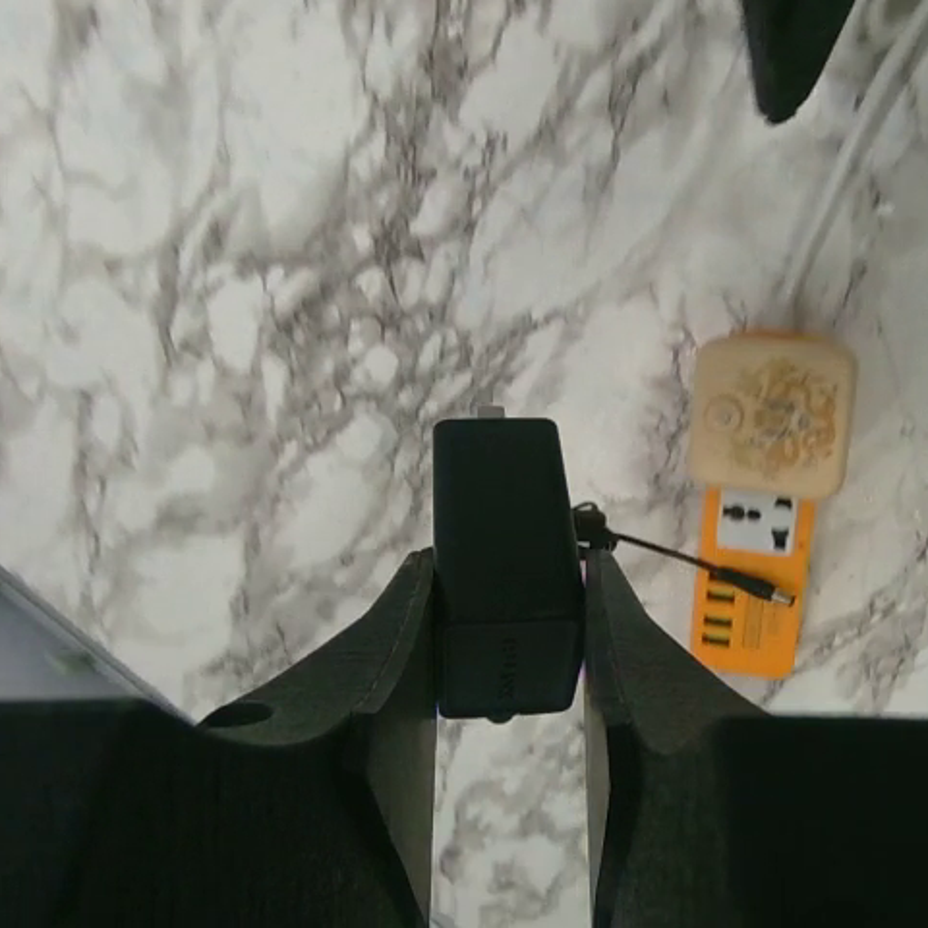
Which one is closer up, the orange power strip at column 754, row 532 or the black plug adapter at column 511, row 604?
the black plug adapter
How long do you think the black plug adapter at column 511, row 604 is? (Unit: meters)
approximately 0.057 m
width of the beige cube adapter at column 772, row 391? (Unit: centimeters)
approximately 5.5 cm
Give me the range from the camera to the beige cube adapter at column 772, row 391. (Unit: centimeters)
approximately 27.1 cm
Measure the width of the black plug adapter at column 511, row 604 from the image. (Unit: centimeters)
approximately 2.5 cm
